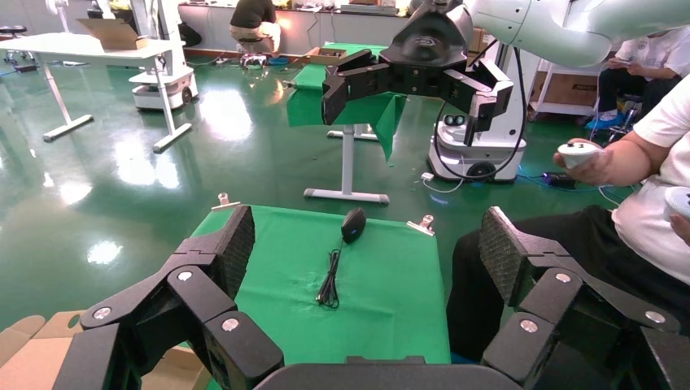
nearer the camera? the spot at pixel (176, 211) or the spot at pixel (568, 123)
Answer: the spot at pixel (176, 211)
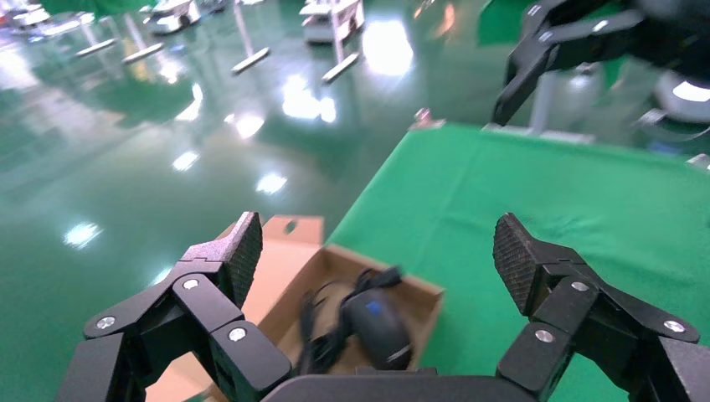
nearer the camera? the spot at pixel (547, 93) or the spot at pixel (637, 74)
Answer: the spot at pixel (547, 93)
